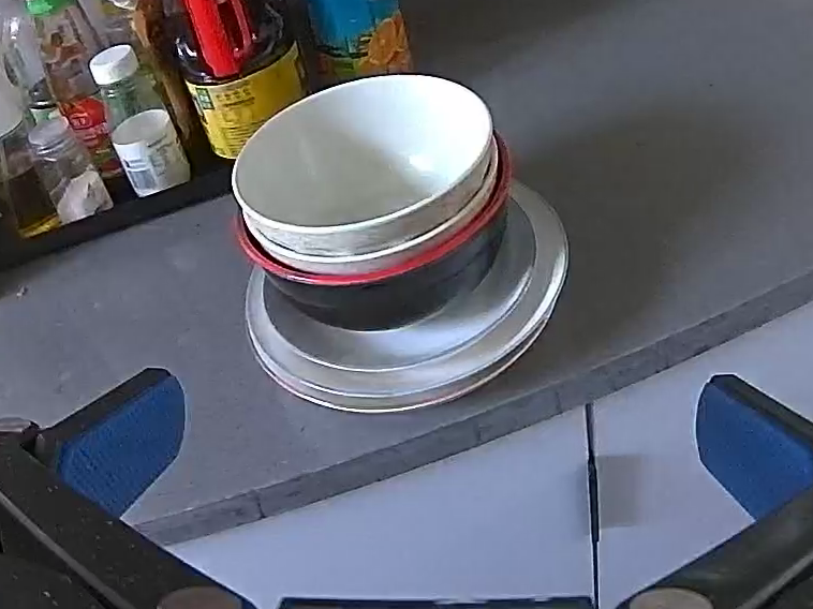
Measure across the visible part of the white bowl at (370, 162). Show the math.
Actual size ≈ 15.4 cm
Opposite edges: (243, 212), (490, 118)
Apparent size = √((490 − 243)² + (212 − 118)²) = 264 px
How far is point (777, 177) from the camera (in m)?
0.57
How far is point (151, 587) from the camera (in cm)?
5.7
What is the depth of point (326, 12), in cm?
66.7
